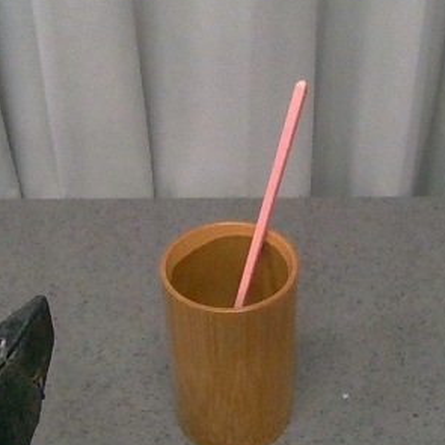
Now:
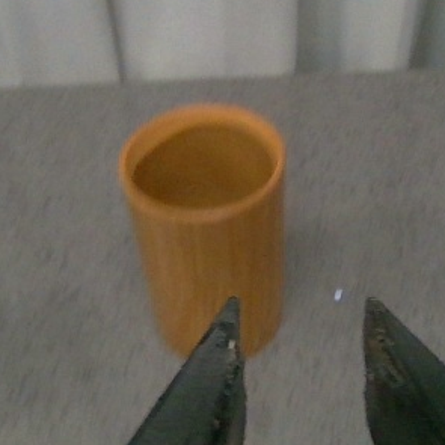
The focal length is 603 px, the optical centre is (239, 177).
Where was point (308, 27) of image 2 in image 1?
[322, 156]
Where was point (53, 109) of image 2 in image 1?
[93, 219]
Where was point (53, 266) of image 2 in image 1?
[89, 359]
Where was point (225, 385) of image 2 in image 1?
on the gripper
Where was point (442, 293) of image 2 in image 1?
[440, 399]
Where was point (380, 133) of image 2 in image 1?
[385, 252]
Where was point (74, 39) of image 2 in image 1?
[116, 159]
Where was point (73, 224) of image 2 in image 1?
[107, 322]
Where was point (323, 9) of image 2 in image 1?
[335, 141]
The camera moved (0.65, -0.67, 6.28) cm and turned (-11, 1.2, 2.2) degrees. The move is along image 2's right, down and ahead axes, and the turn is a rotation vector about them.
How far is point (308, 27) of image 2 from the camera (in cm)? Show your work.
In image 1: (322, 156)
Lens distortion: small
Corrected for the turn = (322, 156) rotated by (11, -1.2, -2.2) degrees = (308, 35)
Disparity in y = 35 - 27 = 8 px, too small to triangulate
Depth by eye ≈ 57.4 cm
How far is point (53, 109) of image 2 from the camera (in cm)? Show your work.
In image 1: (93, 219)
Lens distortion: small
Corrected for the turn = (93, 219) rotated by (11, -1.2, -2.2) degrees = (78, 109)
Disparity in x = 78 - 53 = 25 px
Pixels from centre = 78 - 239 = -161 px
Depth = (focal length * move right - pixels from centre * move ahead) / disparity = (603 * 0.65 - (-161) * 6.28) / 25 = (391.95 - (-1011.08)) / 25 = 1403.03 / 25 = 56.1 cm
